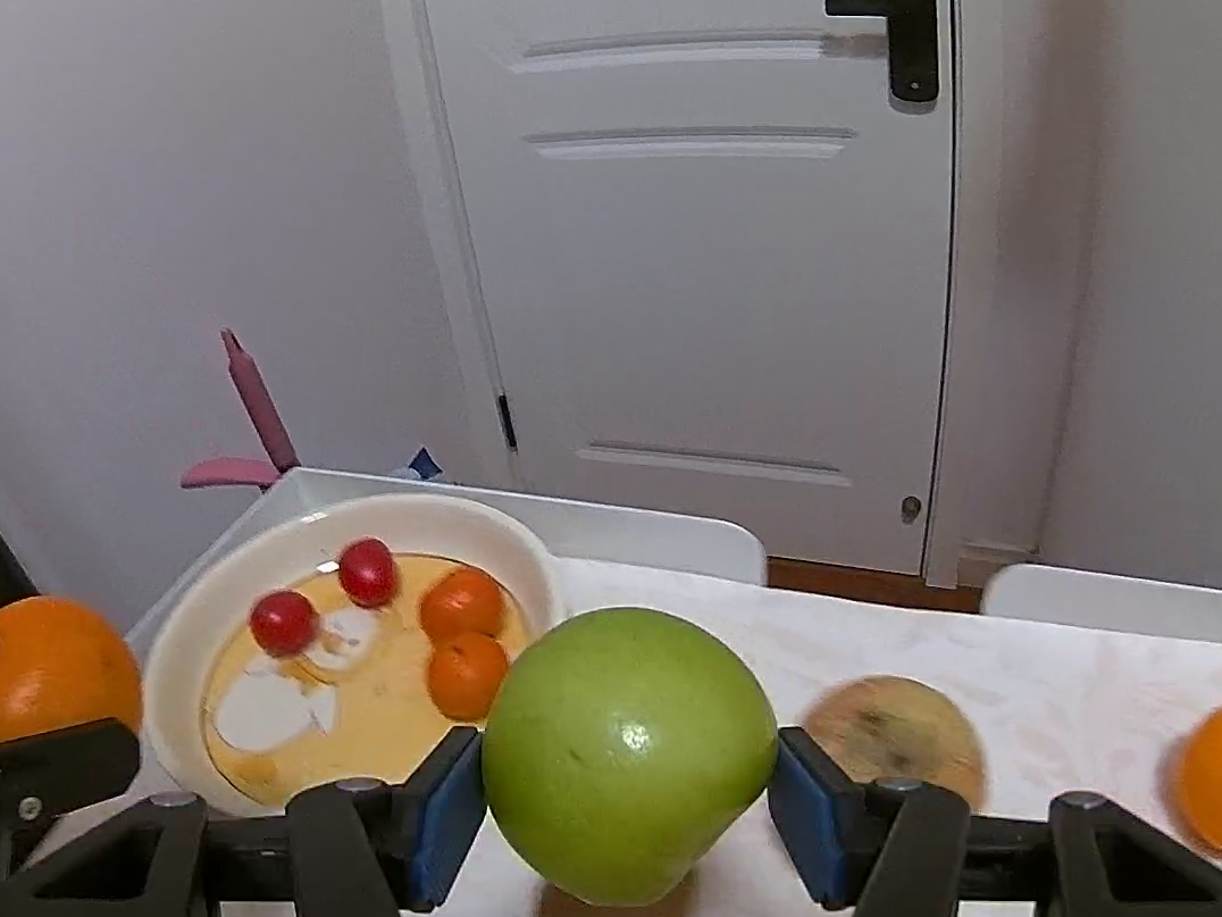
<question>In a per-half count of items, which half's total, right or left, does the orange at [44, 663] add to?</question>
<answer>left</answer>
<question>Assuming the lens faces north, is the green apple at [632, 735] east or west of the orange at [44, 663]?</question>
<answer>east</answer>
